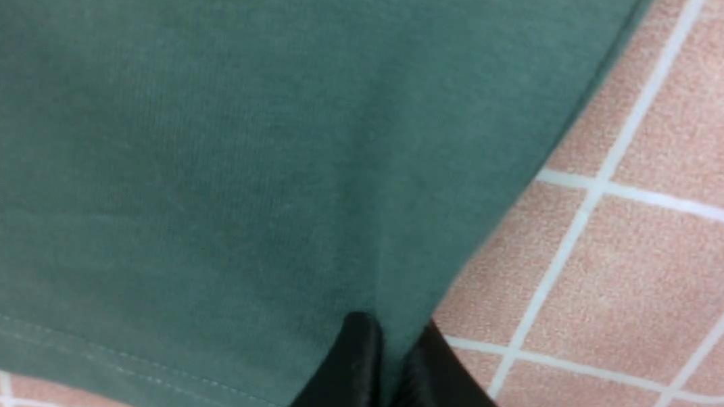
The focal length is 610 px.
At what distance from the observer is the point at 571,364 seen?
140 millimetres

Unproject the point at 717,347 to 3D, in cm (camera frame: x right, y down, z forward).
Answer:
(7.9, 3.2, 13.5)

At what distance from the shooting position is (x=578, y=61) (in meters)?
0.096

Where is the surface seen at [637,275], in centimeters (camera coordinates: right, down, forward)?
(5.7, 1.5, 12.6)

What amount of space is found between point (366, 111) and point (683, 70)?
2.13 inches

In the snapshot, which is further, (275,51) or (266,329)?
(266,329)

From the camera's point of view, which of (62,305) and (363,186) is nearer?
(363,186)

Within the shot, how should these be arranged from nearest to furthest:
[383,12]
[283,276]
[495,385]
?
[383,12], [283,276], [495,385]

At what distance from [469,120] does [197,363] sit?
8.1 centimetres

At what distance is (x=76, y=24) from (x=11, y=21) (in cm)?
1.1

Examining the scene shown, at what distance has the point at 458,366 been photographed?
9.2 centimetres

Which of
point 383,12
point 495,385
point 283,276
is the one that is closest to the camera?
point 383,12

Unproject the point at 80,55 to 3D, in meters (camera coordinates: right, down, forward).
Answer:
(-0.046, -0.024, 0.102)

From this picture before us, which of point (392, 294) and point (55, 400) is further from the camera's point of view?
point (55, 400)

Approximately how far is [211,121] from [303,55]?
2.0 centimetres

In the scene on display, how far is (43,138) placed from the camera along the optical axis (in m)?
0.110

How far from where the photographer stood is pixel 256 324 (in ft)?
0.420

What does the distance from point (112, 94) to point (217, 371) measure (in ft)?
0.214

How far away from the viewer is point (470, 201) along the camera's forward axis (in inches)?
4.28

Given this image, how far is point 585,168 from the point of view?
113 millimetres

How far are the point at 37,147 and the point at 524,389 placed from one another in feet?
0.383

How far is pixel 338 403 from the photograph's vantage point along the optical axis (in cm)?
8.2

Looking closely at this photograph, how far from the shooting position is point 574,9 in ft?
0.302
